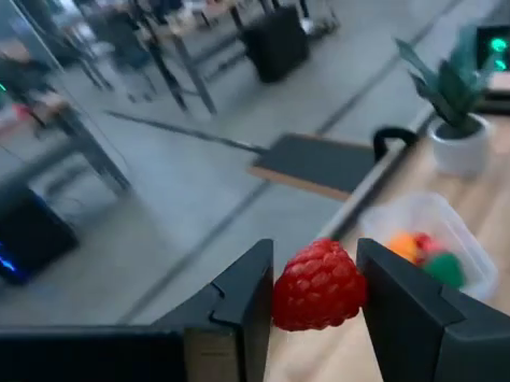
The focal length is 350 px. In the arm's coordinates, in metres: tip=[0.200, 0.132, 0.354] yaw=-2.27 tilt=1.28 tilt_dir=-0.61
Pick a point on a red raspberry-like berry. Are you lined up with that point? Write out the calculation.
Red raspberry-like berry: at (317, 285)
Going straight down, the gripper lands at: (321, 257)
Offset right in the image ≈ 0.000 m
Offset up in the image ≈ -0.016 m
Image right, in the arm's axes = (cos(yaw), sin(yaw)) = (cos(-2.27), sin(-2.27)) = (-0.644, -0.765)
Image up, in the arm's axes = (-sin(yaw), cos(yaw)) = (0.765, -0.644)
Move = offset right * image right + offset up * image up = 0.000 * (-0.644, -0.765) + (-0.016) * (0.765, -0.644) = (-0.012, 0.010) m
Target = tip + move = (0.200, 0.132) + (-0.012, 0.010) = (0.188, 0.142) m
Distance to move = sqrt((-0.012)^2 + 0.010^2) = 0.016 m
Lined up (within 0.02 m)? 0.016 < 0.02, so yes
